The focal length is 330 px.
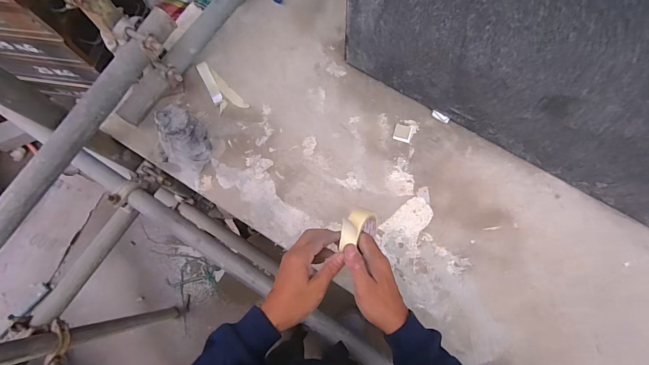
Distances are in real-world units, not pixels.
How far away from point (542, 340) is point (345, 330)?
384 mm

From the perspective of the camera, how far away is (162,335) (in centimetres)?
137.7

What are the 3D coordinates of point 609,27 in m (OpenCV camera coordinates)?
(0.340, -0.185, 0.393)

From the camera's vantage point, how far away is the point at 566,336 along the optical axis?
0.63m

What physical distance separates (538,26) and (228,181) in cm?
60.8

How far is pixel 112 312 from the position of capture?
143.1cm

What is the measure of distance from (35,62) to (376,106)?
1.36m

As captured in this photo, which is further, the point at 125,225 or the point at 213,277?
the point at 213,277

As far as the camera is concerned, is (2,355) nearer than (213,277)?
Yes

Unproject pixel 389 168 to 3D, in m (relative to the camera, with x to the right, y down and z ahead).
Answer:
(0.141, -0.031, 0.721)

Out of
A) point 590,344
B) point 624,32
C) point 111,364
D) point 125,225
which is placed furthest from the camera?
point 111,364

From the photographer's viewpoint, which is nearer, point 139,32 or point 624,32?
point 624,32

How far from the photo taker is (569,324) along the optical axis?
0.64 m

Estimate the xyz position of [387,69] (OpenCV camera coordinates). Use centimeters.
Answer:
(13.5, -24.3, 71.1)

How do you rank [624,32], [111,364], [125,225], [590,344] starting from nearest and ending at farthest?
[624,32] → [590,344] → [125,225] → [111,364]

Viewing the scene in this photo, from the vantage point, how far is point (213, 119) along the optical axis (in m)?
0.76

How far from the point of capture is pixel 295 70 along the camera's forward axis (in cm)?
80.2

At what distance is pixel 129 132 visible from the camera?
0.74m

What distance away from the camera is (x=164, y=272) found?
57.27 inches

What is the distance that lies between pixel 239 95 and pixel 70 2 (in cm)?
33.5

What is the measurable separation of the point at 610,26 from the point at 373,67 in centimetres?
42.1

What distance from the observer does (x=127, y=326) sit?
3.378ft

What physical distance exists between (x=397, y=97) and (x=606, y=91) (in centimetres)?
38.3
